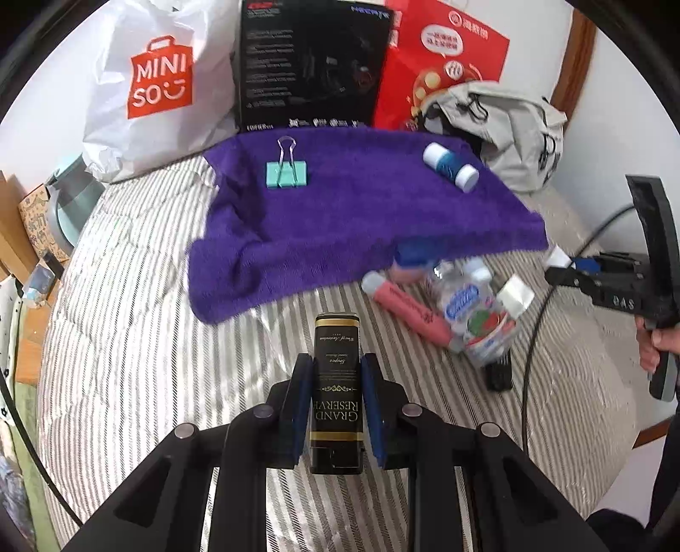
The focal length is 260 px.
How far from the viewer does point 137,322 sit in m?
0.160

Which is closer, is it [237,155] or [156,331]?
[156,331]

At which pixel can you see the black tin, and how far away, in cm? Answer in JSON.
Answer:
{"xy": [337, 395], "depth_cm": 10.9}

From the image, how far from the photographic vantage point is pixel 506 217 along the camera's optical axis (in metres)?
0.272

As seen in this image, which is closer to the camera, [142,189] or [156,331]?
[156,331]

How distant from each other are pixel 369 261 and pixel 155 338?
6.69 inches

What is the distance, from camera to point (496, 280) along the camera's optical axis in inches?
8.70

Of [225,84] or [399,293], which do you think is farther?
[225,84]

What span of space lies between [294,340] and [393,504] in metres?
0.124

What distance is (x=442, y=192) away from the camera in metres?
0.286

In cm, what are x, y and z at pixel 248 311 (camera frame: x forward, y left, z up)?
(17.8, 6.2, -1.2)

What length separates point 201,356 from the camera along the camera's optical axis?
0.155m

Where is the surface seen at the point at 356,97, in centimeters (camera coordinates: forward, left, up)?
(31.7, -3.1, 30.3)

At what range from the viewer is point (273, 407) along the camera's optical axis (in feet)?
0.259

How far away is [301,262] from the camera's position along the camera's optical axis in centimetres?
17.4

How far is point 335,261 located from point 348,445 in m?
0.121

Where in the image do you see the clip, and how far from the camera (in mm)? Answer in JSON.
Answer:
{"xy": [287, 173], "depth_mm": 249}

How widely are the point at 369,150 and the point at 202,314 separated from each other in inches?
11.42

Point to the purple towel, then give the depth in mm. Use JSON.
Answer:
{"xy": [361, 220], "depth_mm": 236}

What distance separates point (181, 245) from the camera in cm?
20.6
